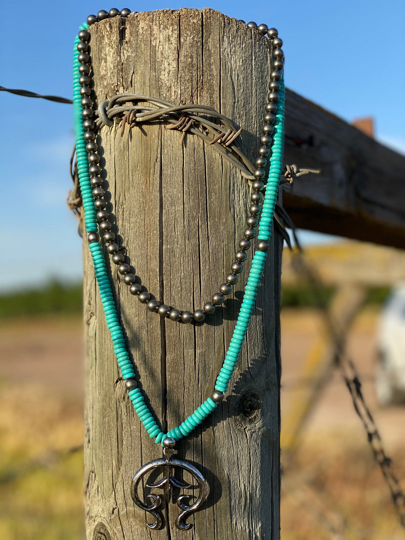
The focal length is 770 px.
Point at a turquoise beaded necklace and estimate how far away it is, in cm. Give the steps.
Pixel: (107, 285)
Edges: (122, 13), (187, 527)
Size in the image = √((187 − 122)² + (527 − 13)²) = 518 px
Real size ≈ 35.7 cm
Distance = focal length × real size / size in the image = 770 × 35.7 / 518 = 53.1 cm
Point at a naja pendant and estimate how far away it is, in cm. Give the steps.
Pixel: (167, 488)
Edges: (154, 459), (188, 529)
Size in the image = √((188 − 154)² + (529 − 459)²) = 78 px
Real size ≈ 5.2 cm
Distance = focal length × real size / size in the image = 770 × 5.2 / 78 = 51.3 cm
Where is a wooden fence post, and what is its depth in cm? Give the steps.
Pixel: (183, 274)
Edges: (178, 13), (190, 538)
Size in the image = √((190 − 178)² + (538 − 13)²) = 525 px
Real size ≈ 36.1 cm
Distance = focal length × real size / size in the image = 770 × 36.1 / 525 = 52.9 cm
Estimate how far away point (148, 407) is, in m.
0.53
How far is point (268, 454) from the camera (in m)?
0.55
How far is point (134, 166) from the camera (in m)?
0.53
